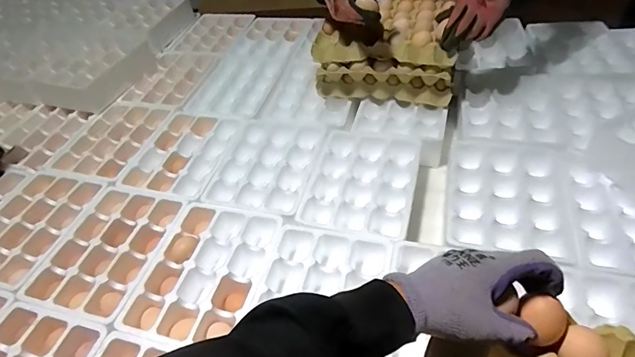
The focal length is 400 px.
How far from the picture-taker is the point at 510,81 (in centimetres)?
91.5

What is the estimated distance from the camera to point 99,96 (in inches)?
40.35

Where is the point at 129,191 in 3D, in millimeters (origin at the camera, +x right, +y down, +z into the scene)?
(-371, 26, 790)

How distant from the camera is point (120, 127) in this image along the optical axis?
944 mm

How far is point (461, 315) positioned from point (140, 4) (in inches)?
51.58

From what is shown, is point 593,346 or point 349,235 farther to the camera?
point 349,235

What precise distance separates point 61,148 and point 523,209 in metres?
0.968

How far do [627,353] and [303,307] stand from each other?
0.924 ft

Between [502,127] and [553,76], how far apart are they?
0.773ft

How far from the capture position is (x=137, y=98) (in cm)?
102.9

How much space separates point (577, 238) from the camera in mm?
622

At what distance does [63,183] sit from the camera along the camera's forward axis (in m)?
0.835

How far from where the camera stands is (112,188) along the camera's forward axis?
796 millimetres

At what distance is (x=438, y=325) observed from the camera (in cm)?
30.7

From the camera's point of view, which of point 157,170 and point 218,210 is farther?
point 157,170

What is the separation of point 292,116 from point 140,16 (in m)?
0.672

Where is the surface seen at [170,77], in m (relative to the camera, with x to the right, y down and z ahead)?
(-0.393, -0.271, 1.069)

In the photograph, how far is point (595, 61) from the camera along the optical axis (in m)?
0.947

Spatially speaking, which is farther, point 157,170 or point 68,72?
point 68,72

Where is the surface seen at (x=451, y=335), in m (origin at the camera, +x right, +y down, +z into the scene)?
(0.104, 0.123, 0.312)

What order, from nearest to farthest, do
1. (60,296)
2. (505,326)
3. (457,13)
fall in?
(505,326), (60,296), (457,13)

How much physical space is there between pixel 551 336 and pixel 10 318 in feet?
2.421

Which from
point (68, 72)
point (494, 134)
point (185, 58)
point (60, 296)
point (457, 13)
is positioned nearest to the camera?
point (60, 296)
